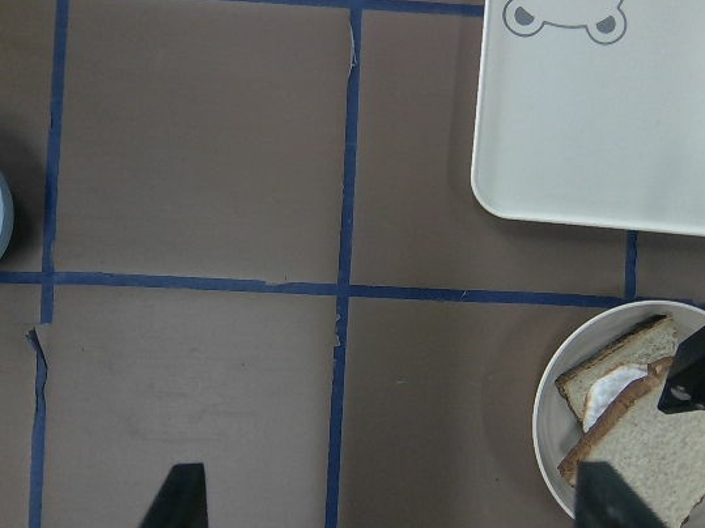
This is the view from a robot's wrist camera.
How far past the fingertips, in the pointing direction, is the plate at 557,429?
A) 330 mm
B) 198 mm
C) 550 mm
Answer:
A) 330 mm
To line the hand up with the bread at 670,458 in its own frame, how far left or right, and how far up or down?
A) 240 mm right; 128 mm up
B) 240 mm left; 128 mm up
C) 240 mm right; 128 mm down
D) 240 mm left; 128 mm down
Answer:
C) 240 mm right; 128 mm down
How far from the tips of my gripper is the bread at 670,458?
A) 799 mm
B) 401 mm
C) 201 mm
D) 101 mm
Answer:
B) 401 mm
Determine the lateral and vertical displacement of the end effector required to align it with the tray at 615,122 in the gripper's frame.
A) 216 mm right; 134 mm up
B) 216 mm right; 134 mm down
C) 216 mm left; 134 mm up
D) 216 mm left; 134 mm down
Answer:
A) 216 mm right; 134 mm up
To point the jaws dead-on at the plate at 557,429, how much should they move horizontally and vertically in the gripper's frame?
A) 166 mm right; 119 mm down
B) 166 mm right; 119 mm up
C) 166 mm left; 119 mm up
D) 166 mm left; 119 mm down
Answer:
A) 166 mm right; 119 mm down
